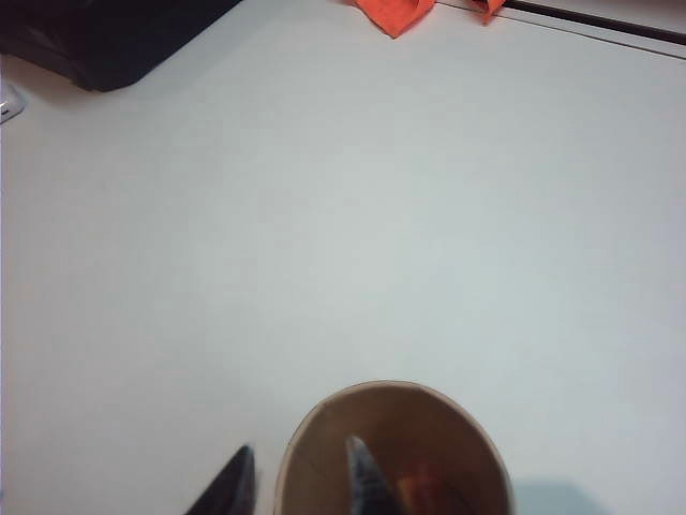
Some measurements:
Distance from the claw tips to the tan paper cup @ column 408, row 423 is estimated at 4.5 in.
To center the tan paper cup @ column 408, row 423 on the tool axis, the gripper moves 1.3 in right and 3.2 in down.
